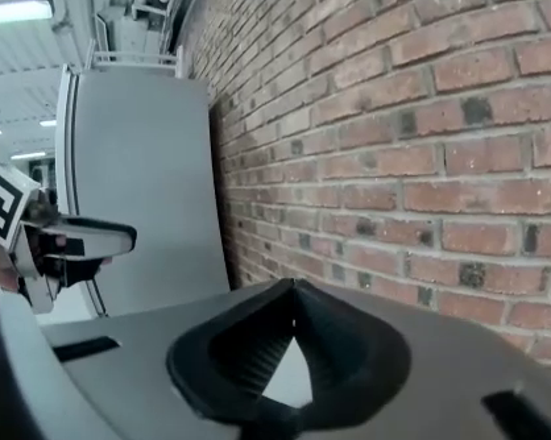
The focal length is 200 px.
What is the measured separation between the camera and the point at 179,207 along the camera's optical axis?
71.0 centimetres

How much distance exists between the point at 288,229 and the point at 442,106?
0.453 metres

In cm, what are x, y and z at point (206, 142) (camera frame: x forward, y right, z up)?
(72.6, -28.0, 29.6)

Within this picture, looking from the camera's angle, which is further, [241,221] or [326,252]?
[241,221]

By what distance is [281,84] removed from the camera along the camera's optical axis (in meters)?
0.439

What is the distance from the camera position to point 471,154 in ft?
0.597

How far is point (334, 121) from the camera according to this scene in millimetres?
351

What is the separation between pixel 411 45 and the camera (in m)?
0.185

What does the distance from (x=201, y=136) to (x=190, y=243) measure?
41.5 centimetres

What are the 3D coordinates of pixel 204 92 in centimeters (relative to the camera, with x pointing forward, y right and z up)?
(67.8, -29.8, 50.0)

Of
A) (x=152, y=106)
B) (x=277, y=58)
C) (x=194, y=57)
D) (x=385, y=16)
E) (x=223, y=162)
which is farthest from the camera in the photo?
(x=194, y=57)

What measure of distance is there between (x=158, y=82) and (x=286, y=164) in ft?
1.926

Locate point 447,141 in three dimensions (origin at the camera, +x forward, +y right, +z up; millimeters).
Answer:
(202, 240, 101)

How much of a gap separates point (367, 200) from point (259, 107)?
43.2 cm

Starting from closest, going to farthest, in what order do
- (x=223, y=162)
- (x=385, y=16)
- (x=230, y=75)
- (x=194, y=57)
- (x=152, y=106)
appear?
(x=385, y=16) → (x=152, y=106) → (x=230, y=75) → (x=223, y=162) → (x=194, y=57)

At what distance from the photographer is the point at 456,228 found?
22.4cm

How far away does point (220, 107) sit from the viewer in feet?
2.510

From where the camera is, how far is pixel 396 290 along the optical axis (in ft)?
1.081

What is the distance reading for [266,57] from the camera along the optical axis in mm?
456

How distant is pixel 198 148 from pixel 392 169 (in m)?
0.682

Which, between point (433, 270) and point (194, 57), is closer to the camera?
point (433, 270)

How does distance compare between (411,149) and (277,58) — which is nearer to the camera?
(411,149)

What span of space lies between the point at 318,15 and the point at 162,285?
0.962 metres
